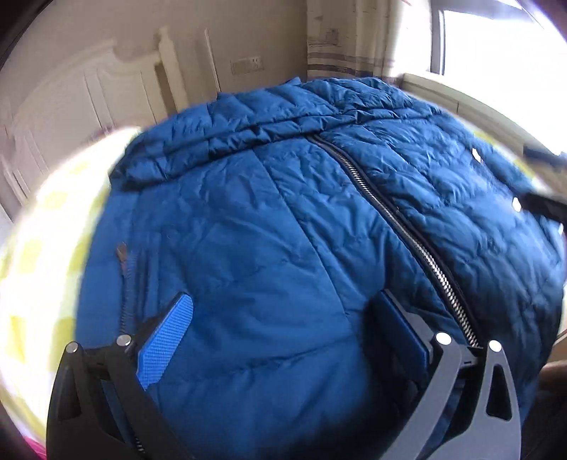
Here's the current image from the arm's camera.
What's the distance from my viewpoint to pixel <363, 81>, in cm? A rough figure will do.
28cm or so.
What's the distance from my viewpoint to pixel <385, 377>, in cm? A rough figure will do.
8cm or so.
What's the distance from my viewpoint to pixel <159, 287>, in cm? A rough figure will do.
12cm or so.
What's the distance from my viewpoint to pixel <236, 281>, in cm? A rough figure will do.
12cm or so.
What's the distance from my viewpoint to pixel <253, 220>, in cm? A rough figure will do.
14cm or so.
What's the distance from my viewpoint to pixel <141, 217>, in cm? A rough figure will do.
17cm or so.
